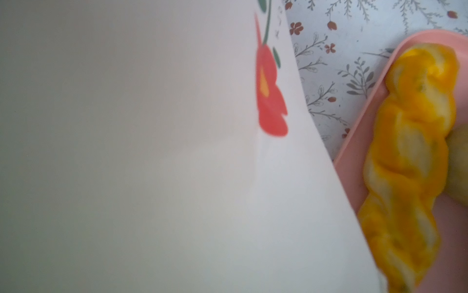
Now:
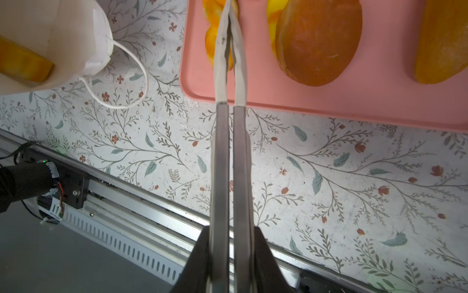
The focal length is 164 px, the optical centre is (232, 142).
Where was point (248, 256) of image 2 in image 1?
moved
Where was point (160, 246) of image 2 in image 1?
out of view
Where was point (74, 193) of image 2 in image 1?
out of view
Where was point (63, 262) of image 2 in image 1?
out of view
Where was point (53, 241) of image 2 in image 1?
out of view
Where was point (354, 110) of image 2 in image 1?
out of view
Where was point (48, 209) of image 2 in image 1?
out of view
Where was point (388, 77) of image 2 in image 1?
out of view
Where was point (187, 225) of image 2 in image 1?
out of view
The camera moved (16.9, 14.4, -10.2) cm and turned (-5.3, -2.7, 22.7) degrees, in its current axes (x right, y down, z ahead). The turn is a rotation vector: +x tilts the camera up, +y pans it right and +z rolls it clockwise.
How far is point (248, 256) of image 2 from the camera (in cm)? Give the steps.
In image 1: it moved, so can't triangulate
Depth ~ 6.8 cm
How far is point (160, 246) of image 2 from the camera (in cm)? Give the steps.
In image 1: out of view, so can't triangulate
Depth ~ 28.8 cm
